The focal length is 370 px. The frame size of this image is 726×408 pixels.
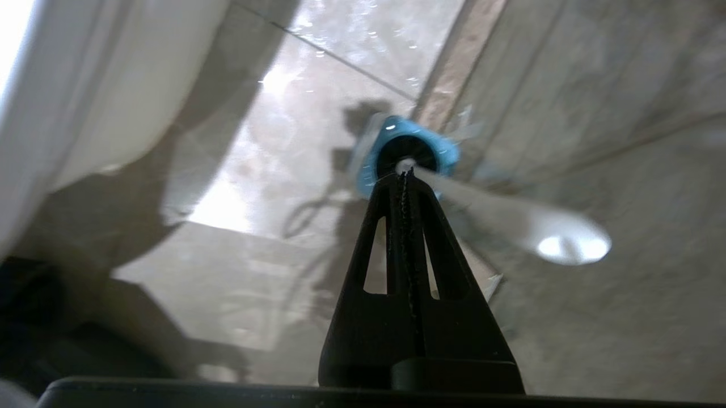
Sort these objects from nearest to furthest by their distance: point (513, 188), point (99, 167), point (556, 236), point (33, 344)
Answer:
point (556, 236) → point (33, 344) → point (99, 167) → point (513, 188)

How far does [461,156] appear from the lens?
0.579 m

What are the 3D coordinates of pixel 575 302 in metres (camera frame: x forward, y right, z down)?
(0.699, 0.403, 0.185)

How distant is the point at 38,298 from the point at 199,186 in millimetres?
254

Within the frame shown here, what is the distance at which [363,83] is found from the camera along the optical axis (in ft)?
1.842

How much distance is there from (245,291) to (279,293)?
56 mm

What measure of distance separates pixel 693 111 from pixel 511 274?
0.422m

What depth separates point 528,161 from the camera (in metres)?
0.602

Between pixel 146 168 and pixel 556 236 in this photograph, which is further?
pixel 146 168

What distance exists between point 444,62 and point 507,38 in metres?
0.099

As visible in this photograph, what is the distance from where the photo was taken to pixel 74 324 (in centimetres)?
58.1

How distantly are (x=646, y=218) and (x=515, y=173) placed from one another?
0.292m

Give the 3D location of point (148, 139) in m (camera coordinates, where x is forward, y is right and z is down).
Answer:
(0.525, -0.314, -0.097)

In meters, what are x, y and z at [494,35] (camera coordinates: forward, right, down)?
(0.527, 0.186, -0.247)

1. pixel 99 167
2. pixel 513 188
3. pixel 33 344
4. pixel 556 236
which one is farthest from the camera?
pixel 513 188

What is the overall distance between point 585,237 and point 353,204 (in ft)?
1.494

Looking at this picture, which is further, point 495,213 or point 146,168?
point 146,168

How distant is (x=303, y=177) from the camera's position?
1.921ft

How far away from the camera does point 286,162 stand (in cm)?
57.5

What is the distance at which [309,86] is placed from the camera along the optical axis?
21.67 inches

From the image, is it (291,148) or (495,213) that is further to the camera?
(291,148)

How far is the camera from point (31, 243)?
1.788 ft

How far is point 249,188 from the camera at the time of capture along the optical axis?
57.6 centimetres
